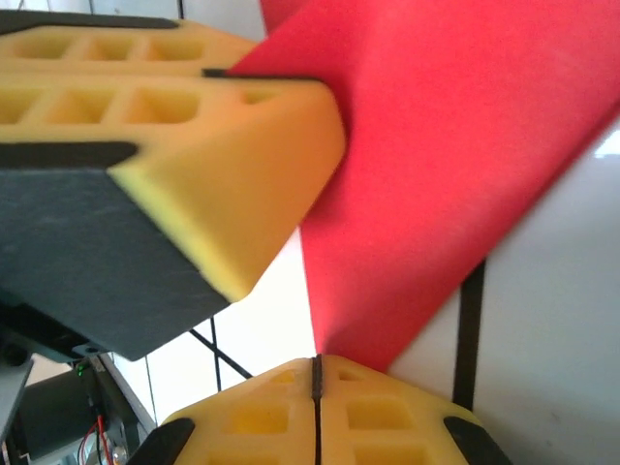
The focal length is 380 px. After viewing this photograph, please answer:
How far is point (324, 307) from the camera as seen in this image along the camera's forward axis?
0.09m

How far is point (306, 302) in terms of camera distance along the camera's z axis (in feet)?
0.33

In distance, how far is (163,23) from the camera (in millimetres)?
79

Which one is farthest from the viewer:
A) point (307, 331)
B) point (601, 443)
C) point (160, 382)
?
point (160, 382)

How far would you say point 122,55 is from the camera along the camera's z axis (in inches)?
2.96

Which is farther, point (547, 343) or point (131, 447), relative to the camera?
point (131, 447)

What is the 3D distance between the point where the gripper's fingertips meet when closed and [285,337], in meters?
0.02

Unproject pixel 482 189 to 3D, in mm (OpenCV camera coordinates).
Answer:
(26, -7, 57)

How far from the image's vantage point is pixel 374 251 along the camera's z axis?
0.251 feet

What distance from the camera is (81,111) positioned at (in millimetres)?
61

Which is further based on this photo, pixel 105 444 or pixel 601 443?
pixel 105 444

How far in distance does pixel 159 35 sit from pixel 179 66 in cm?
1.4

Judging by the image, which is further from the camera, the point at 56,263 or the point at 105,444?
the point at 105,444

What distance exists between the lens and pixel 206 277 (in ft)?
0.22

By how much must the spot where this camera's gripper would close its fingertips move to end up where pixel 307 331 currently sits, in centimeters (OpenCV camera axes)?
(-0.3, -0.9, 0.8)

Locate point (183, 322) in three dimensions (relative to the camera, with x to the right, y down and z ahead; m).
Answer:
(-0.025, 0.017, 0.075)

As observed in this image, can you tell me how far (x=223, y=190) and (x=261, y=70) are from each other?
2.3 centimetres

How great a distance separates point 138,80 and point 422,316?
0.06m

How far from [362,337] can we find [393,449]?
0.095 feet

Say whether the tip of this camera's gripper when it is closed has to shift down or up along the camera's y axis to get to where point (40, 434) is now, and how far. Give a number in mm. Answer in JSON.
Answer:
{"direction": "down", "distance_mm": 128}

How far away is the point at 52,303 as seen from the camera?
0.07 metres

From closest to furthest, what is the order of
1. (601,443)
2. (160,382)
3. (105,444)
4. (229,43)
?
(601,443) → (229,43) → (160,382) → (105,444)

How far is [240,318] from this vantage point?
0.13m

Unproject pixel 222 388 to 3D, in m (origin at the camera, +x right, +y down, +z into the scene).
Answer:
(-0.035, 0.062, 0.154)

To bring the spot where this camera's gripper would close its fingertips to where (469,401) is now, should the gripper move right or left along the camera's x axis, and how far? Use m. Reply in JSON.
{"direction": "right", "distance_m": 0.027}

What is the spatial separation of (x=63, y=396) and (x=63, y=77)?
1.189 feet

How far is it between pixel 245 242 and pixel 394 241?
0.091ft
